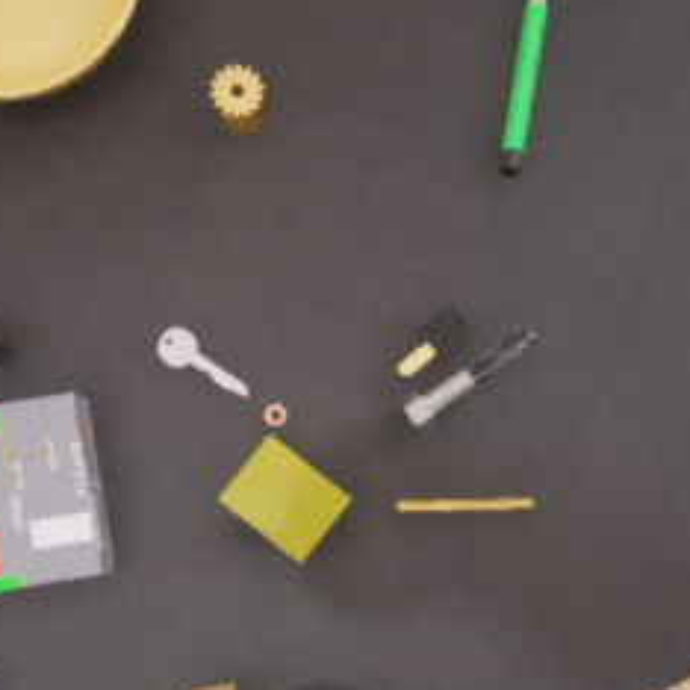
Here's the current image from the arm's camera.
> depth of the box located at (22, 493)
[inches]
about 12.3 in
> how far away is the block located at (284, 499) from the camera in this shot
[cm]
about 31.1 cm
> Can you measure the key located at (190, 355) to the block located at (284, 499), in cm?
about 9.3 cm
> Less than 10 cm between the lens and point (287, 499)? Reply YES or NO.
NO
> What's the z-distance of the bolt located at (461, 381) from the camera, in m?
about 0.336 m
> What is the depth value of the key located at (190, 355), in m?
about 0.350 m
